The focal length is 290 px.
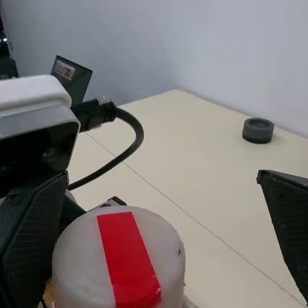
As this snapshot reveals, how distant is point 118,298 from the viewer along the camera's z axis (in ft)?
0.244

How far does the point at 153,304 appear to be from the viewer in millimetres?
76

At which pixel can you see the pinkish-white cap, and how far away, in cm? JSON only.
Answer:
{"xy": [120, 265], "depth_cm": 8.2}

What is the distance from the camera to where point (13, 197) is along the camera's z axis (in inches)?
2.86

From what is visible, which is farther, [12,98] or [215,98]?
[215,98]

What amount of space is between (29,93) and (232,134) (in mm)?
526

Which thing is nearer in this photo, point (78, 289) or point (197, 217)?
point (78, 289)

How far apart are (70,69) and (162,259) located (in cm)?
84.3

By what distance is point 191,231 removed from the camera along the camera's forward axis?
371 millimetres

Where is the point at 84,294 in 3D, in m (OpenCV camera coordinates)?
(-0.019, 0.038, 0.075)

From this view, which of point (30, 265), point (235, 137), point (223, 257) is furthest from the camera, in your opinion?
point (235, 137)

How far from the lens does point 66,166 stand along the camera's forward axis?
0.127 m

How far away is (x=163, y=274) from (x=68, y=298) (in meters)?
0.027

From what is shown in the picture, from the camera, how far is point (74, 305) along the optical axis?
76 millimetres

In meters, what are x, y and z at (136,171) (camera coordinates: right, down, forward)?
(-0.030, 0.028, 0.474)

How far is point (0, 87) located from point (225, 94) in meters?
0.647

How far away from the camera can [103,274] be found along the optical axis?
79 mm

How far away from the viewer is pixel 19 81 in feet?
0.349
